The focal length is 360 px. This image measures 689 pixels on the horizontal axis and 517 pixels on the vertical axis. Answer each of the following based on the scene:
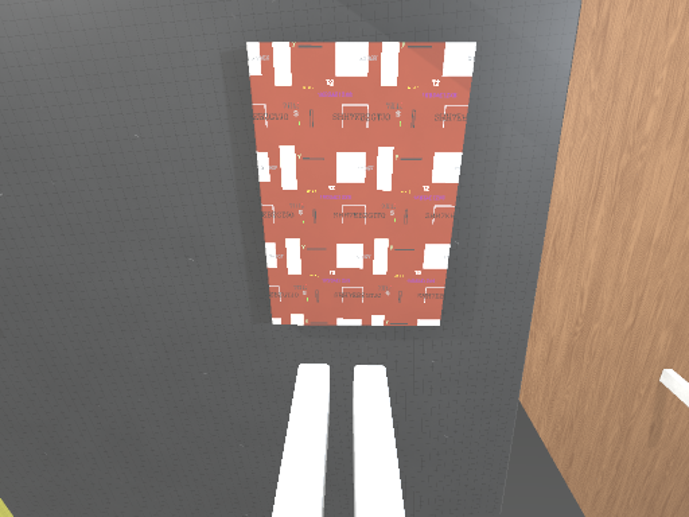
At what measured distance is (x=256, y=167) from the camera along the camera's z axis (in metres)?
0.319

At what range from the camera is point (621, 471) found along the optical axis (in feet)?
5.519

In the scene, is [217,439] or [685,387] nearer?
[217,439]

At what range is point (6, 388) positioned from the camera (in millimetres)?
426

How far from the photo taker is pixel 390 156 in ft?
0.968

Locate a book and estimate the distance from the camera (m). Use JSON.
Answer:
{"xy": [358, 175], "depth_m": 0.302}

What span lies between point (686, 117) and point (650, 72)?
0.190 metres

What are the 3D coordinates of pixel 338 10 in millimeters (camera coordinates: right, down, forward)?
(-5, -187, 271)

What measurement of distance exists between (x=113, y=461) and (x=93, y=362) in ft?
0.536

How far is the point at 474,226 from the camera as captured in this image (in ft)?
1.112

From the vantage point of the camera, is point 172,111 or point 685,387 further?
point 685,387

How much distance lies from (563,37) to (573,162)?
1011 millimetres

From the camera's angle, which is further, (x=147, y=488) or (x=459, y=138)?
(x=147, y=488)

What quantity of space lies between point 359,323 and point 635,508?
7.655 feet

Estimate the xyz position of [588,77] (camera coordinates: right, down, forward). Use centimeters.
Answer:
(69.3, -51.4, 102.4)

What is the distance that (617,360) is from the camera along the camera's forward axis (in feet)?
4.668

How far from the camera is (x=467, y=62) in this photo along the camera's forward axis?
26.7 centimetres

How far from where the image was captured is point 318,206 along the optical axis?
0.313 m
